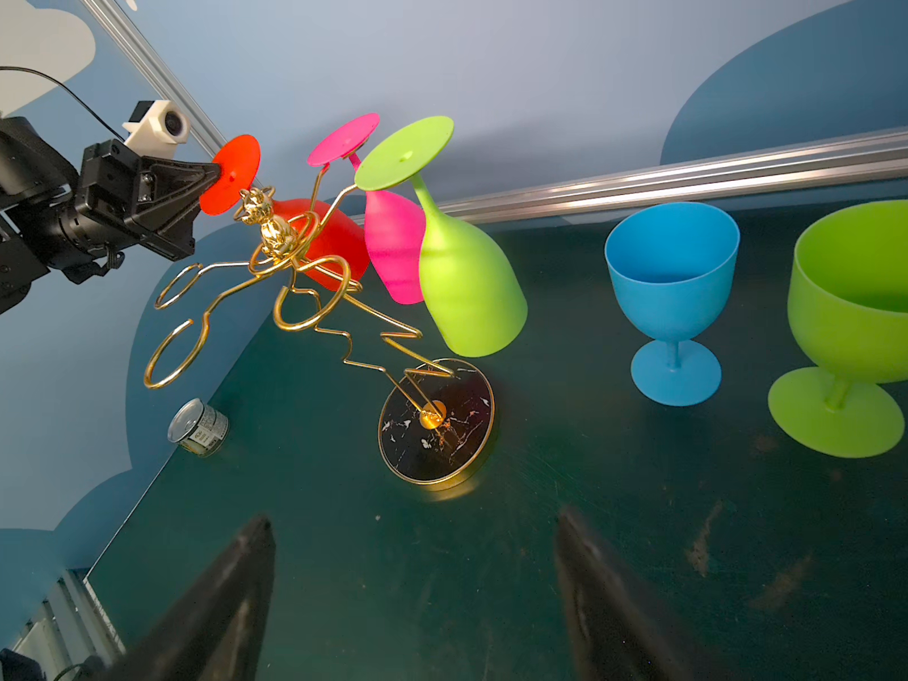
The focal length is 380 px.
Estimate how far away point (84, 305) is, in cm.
67.3
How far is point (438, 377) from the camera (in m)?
0.503
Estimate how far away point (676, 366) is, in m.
0.383
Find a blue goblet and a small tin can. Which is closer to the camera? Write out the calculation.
Blue goblet: pixel (669, 249), depth ≈ 32.8 cm
Small tin can: pixel (196, 429), depth ≈ 63.7 cm
Comparison: 32.8 < 63.7
Closer to the camera: blue goblet
